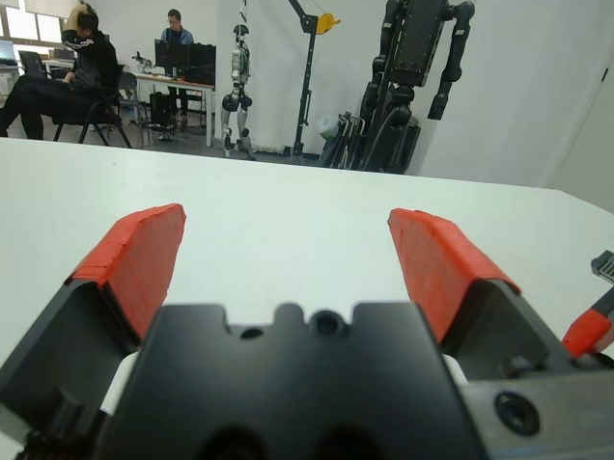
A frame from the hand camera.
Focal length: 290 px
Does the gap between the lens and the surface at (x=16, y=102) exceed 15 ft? no
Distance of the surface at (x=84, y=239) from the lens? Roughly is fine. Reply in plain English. I'd estimate 1 ft.
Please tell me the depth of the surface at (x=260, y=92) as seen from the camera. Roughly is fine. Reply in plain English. Maybe 12 ft.
